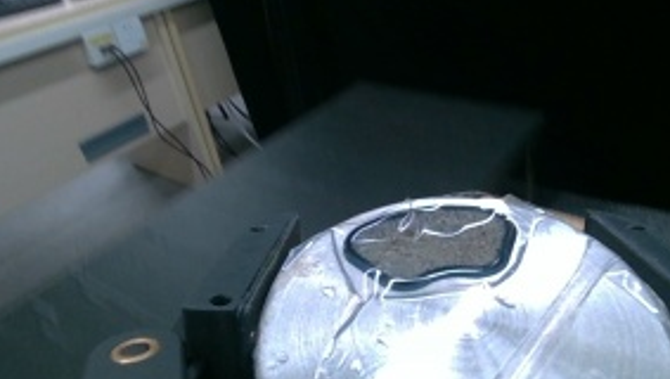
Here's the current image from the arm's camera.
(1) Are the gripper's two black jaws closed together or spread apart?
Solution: Spread apart
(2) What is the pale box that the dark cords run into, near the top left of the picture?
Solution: A power outlet
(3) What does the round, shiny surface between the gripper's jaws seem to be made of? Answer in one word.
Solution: Metal
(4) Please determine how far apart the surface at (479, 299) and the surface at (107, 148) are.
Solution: 1.65 metres
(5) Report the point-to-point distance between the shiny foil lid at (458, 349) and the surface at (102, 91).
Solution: 1.62 metres
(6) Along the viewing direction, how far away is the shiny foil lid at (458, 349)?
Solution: 0.07 metres
